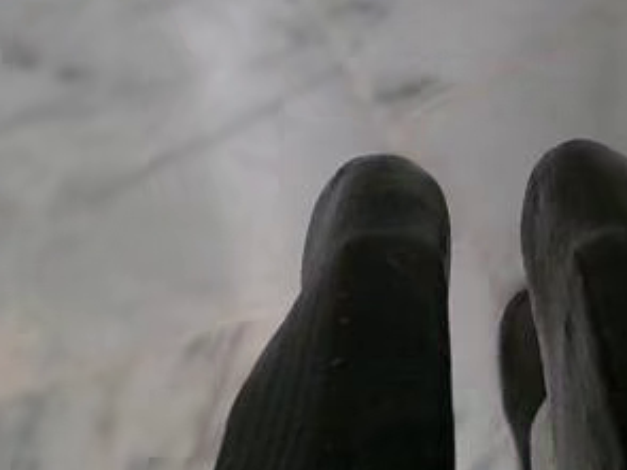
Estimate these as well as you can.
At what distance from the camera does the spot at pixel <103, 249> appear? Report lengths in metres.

roughly 0.689m

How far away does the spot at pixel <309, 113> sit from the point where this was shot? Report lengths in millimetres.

roughly 653mm

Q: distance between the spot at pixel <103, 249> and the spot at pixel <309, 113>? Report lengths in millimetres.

roughly 190mm

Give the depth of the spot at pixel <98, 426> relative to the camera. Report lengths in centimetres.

roughly 70.6cm

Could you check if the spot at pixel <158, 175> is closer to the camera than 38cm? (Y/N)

N

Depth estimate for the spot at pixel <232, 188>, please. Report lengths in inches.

roughly 26.3in

